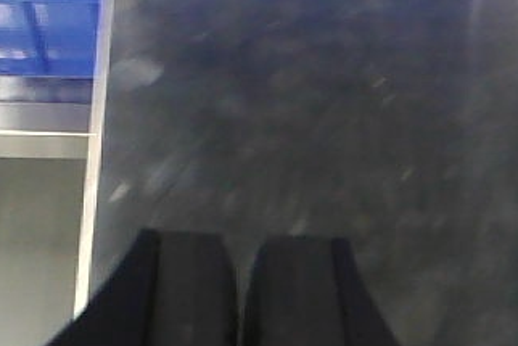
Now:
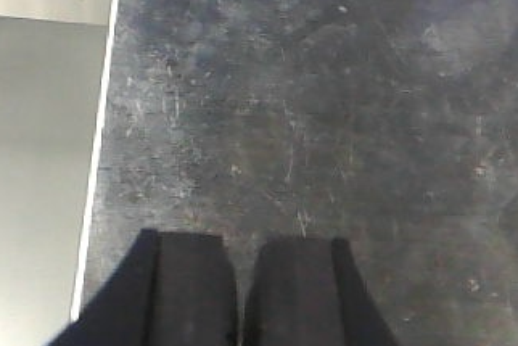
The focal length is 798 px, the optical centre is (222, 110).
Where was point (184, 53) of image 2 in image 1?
out of view
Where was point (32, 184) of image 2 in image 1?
[50, 286]
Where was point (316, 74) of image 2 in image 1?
out of view
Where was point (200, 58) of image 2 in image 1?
out of view
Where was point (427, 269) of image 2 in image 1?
out of view
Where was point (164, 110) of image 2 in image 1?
out of view
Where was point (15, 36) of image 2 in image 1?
hidden
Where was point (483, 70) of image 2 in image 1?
out of view
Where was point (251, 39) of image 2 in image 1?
out of view
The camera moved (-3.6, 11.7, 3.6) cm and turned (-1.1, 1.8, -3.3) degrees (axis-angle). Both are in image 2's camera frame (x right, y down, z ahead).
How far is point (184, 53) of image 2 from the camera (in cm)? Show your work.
Same point in image 1: out of view, so can't triangulate
Depth by eye ≈ 29.1 cm
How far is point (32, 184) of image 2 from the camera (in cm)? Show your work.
Same point in image 1: (50, 286)
Lens distortion: small
With the camera's turn undone = (50, 286) rotated by (1.1, -1.8, 3.3) degrees = (15, 260)
Parallax in y = 260 − 184 = 76 px
Pixels from centre = 260 − 110 = 150 px
Depth = (focal length × move down − pixels from centre × move ahead) / parallax = (798 × 11.7 − 150 × 3.6) / 76 = (9336.6 − 540) / 76 = 8796.6 / 76 = 115.7 cm
